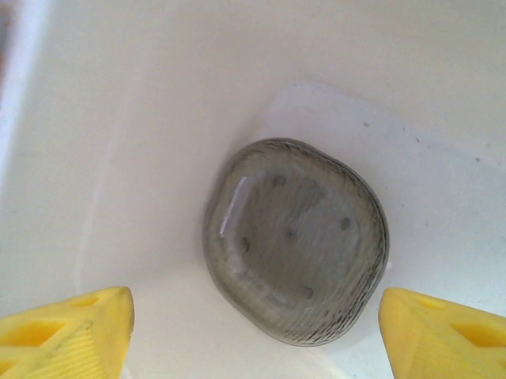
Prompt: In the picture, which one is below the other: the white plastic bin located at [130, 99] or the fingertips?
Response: The fingertips.

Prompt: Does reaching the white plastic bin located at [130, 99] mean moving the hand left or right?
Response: Left.

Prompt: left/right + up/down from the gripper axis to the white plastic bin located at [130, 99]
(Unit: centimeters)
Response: Left by 6.8 cm, up by 4.3 cm.

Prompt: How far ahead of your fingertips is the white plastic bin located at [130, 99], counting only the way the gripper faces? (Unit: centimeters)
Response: 10.0 cm.

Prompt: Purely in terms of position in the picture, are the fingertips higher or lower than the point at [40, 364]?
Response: Higher.

